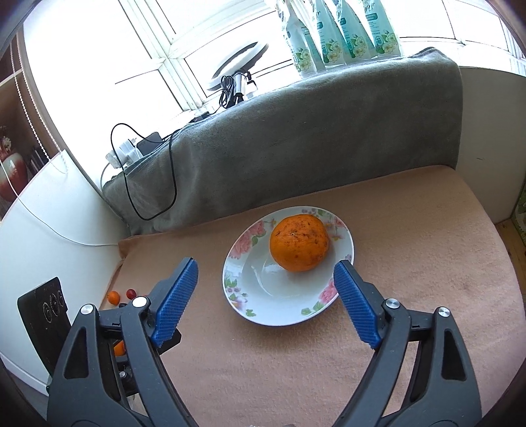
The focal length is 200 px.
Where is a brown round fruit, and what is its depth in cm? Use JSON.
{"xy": [300, 239], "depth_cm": 22.7}
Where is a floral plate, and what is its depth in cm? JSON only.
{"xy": [271, 295], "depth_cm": 24.3}
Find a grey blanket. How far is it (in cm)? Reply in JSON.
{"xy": [355, 123], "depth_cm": 23.7}
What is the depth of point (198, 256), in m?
0.37
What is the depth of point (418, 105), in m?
0.19
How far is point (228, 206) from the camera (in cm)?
36.6
